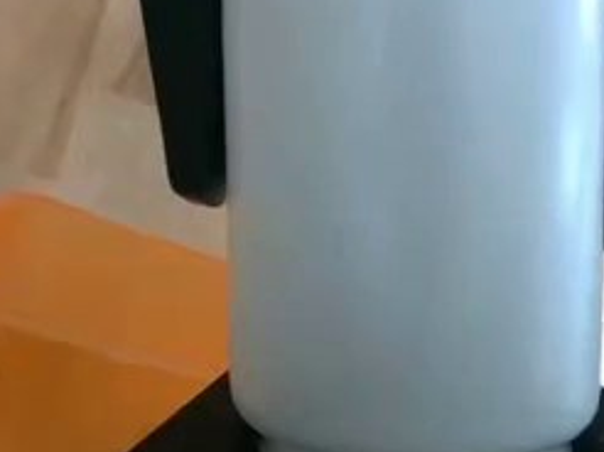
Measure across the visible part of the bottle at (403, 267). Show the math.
True size ≈ 3.8 cm
Edge pixels: (232, 267), (600, 267)
Apparent size = 600 - 232 = 368 px
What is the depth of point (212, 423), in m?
0.085
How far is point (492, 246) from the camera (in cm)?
7.3
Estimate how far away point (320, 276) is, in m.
0.075
